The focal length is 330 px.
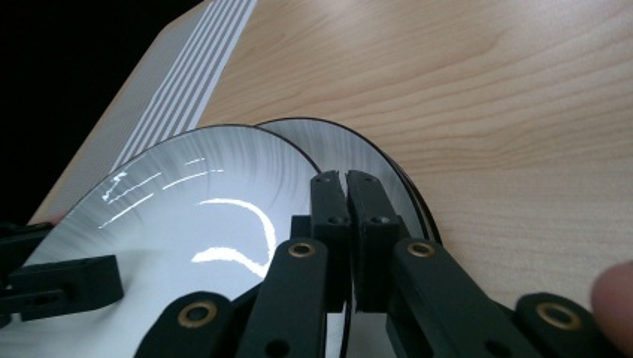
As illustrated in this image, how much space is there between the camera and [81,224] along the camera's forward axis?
0.598ft

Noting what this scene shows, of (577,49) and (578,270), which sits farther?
(577,49)

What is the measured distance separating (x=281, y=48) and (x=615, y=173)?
263 mm

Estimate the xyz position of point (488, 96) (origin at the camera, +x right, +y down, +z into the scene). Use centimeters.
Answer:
(8.1, -3.9, 15.2)

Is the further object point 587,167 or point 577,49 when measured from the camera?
point 577,49

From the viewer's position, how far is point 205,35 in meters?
0.462

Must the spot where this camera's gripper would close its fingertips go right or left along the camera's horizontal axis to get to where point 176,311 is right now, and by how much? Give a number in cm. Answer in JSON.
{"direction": "left", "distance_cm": 3.2}

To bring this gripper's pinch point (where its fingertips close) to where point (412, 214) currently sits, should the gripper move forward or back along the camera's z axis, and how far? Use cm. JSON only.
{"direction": "back", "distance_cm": 1.9}

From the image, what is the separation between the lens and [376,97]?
194mm

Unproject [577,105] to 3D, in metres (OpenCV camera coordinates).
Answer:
(0.103, -0.029, 0.127)

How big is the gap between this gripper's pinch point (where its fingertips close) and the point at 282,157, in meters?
0.053

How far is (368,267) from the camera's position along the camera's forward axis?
0.075m

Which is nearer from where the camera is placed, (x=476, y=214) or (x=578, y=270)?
(x=578, y=270)

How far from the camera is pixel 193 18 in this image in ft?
1.820

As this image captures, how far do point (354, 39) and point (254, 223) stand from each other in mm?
158

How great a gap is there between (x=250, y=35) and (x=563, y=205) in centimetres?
34.5

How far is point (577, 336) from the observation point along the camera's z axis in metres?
0.049

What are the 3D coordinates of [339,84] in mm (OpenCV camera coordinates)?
(16, -65, 223)

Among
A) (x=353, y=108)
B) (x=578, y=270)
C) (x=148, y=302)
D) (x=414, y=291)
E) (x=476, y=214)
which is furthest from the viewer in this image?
(x=353, y=108)

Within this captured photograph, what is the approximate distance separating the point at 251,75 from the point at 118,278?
0.213 metres

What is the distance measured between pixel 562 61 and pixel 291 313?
159 mm

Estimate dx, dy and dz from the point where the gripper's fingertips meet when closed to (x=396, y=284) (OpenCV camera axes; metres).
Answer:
(0.009, 0.017, -0.040)

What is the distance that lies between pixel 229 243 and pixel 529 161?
0.469 feet

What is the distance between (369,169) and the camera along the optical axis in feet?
0.403

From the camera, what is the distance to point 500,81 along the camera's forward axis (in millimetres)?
153

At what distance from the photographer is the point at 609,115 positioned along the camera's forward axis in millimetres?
119

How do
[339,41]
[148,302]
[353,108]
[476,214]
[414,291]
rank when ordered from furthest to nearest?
[339,41] → [353,108] → [148,302] → [476,214] → [414,291]
